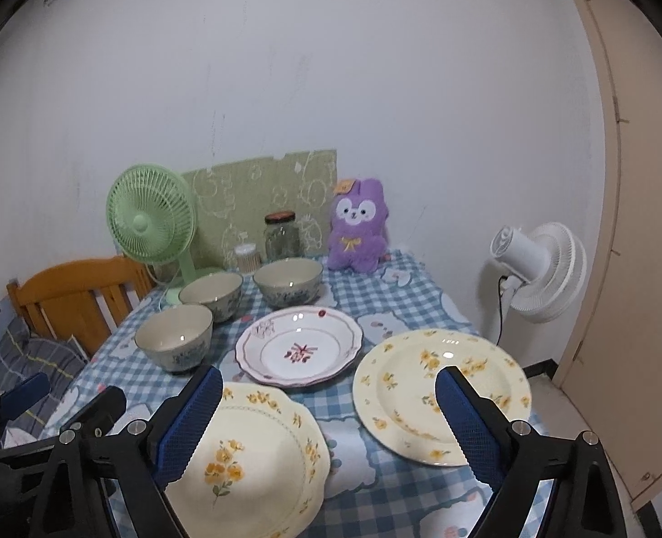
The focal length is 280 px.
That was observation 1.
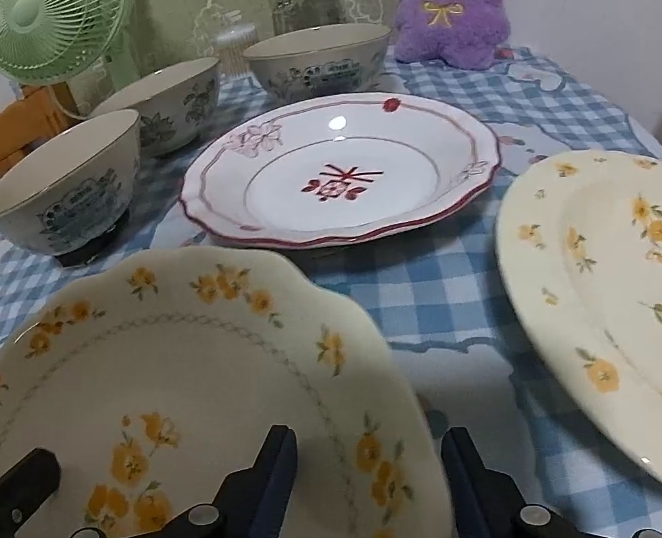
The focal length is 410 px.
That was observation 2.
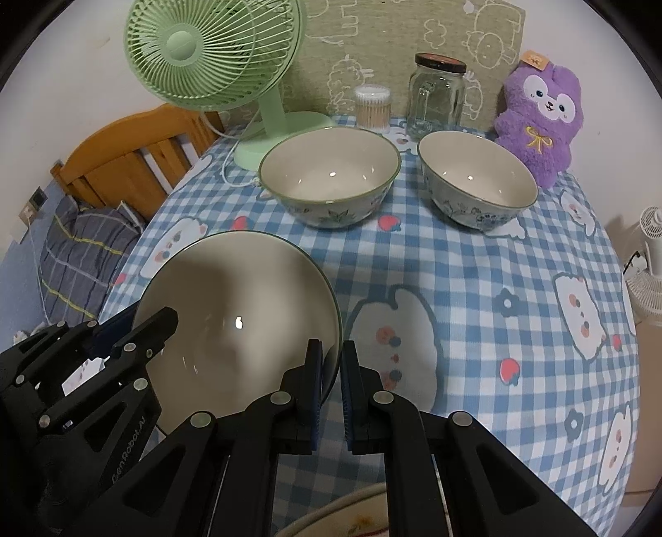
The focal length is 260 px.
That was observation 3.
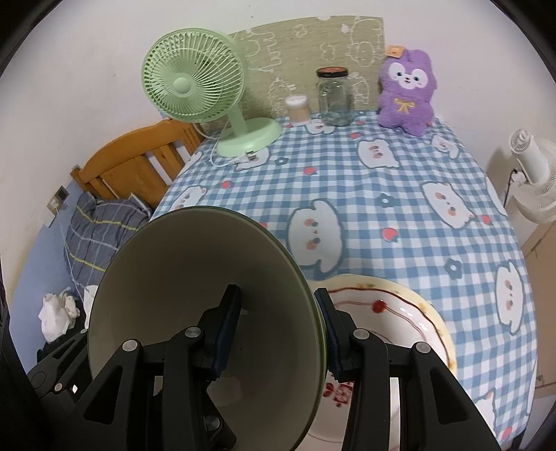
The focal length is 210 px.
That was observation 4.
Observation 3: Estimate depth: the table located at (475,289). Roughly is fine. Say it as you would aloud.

two hundred three millimetres

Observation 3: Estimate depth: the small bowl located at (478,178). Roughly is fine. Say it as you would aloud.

two hundred thirty-one millimetres

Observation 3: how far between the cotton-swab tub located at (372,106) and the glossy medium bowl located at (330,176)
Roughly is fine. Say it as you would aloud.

one hundred sixty-four millimetres

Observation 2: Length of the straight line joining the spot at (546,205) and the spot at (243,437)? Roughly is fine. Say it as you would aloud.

one hundred fifty-one millimetres

